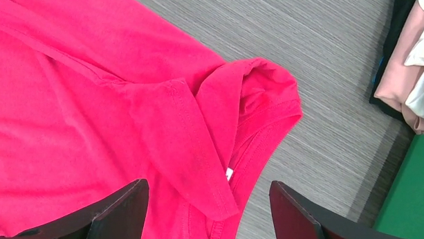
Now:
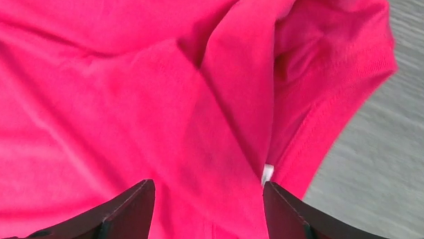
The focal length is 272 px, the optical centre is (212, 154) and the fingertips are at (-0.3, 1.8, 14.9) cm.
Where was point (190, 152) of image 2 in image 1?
[182, 152]
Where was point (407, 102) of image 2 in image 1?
[310, 137]
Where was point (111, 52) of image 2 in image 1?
[138, 81]
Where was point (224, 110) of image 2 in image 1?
[208, 126]
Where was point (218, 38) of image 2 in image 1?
[208, 82]
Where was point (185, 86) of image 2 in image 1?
[185, 107]
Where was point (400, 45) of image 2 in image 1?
[303, 105]
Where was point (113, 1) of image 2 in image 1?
[144, 54]
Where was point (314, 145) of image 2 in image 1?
[259, 156]
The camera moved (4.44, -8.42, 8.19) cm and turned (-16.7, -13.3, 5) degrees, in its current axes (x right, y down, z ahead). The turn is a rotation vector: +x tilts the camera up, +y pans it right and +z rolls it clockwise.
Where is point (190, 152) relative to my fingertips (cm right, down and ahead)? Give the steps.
Match in image 1: (182, 152)
Lens distortion: small
With the camera's turn undone = (182, 152) rotated by (16.7, 13.3, -5) degrees = (242, 70)
Parallax in y = 70 - 152 = -82 px
Pixels from centre = 70 - 154 = -84 px
Depth = (focal length × move down - pixels from centre × move ahead) / parallax = (272 × (-8.42) - (-84) × 8.19) / (-82) = (-2290.24 - (-687.96)) / (-82) = -1602.28 / (-82) = 19.5 cm
Right of the camera = (x - centre x) × depth / focal length = (190 - 212) × 19.5 / 272 = -1.6 cm
Down from the camera = (y - centre y) × depth / focal length = (152 - 154) × 19.5 / 272 = -0.1 cm
Offset = (right, down, depth) - fingertips = (-1.6, -0.1, 19.5) - (-0.3, 1.8, 14.9) = (-1.3, -1.9, 4.6) cm
Would closing now pinch that exact spot? no
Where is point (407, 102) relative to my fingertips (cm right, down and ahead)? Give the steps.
Match in image 1: (310, 137)
Lens distortion: small
With the camera's turn undone = (310, 137) rotated by (16.7, 13.3, -5) degrees = (395, 32)
Parallax in y = 32 - 102 = -70 px
Pixels from centre = 32 - 154 = -122 px
Depth = (focal length × move down - pixels from centre × move ahead) / parallax = (272 × (-8.42) - (-122) × 8.19) / (-70) = (-2290.24 - (-999.18)) / (-70) = -1291.06 / (-70) = 18.4 cm
Right of the camera ≈ 13.4 cm
Down from the camera ≈ -3.6 cm
Offset = (right, down, depth) - fingertips = (13.4, -3.6, 18.4) - (-0.3, 1.8, 14.9) = (13.7, -5.4, 3.5) cm
Would closing now pinch that exact spot? no
